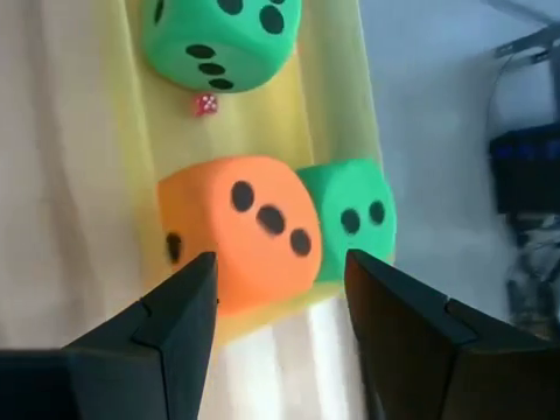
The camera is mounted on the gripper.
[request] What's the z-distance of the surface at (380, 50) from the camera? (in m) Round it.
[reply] About 1.87 m.
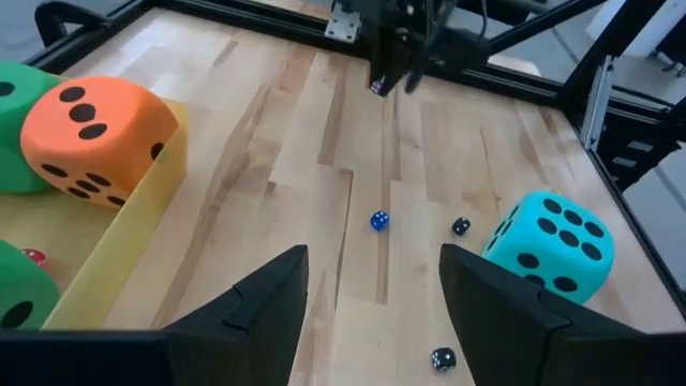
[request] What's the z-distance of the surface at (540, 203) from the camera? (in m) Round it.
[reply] About 0.30 m.
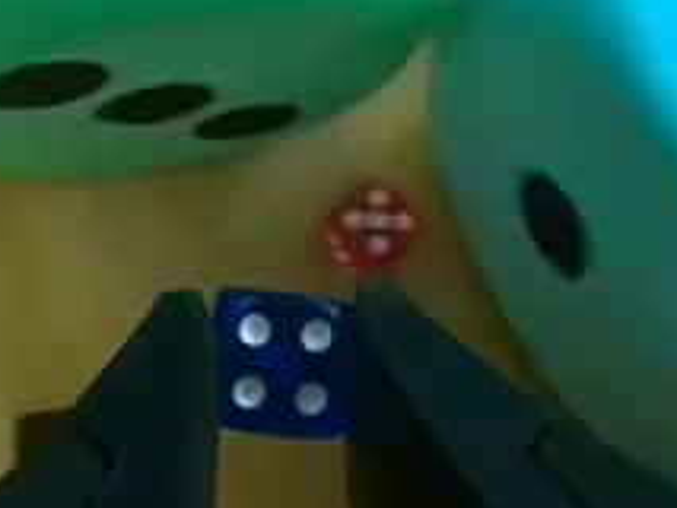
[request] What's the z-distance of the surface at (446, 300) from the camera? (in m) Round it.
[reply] About 0.20 m.
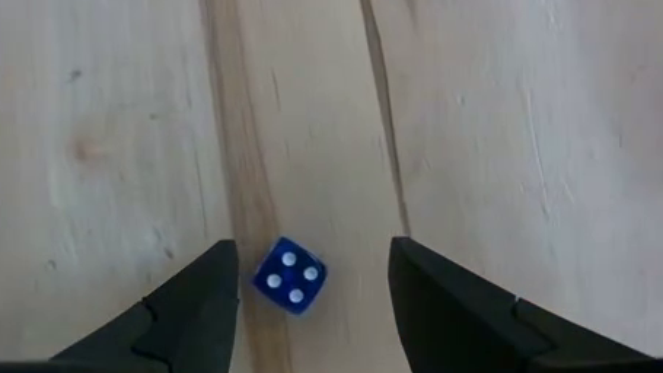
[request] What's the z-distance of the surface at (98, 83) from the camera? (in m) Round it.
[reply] About 0.12 m.
